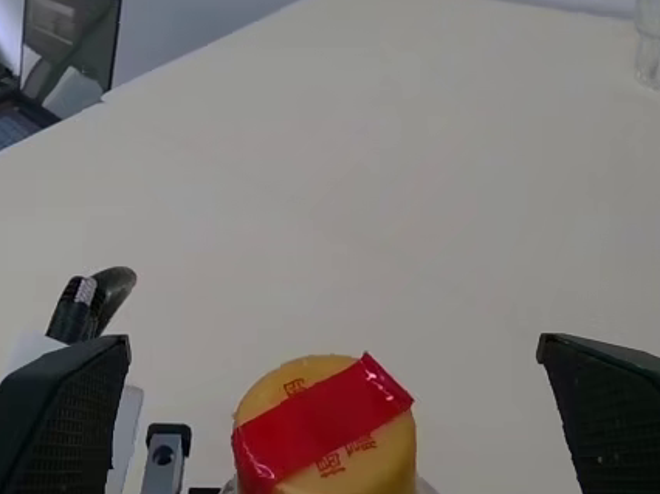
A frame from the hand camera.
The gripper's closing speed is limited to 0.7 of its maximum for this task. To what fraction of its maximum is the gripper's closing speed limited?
0.7 of its maximum
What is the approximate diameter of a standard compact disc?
About 12 centimetres
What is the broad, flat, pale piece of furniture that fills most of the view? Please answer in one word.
Table
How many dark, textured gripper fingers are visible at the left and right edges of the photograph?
Two dark, textured gripper fingers are visible.
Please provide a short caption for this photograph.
A robotic gripper is positioned above a pale tabletop, near a round object.
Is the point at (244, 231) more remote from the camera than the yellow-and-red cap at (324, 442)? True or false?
true
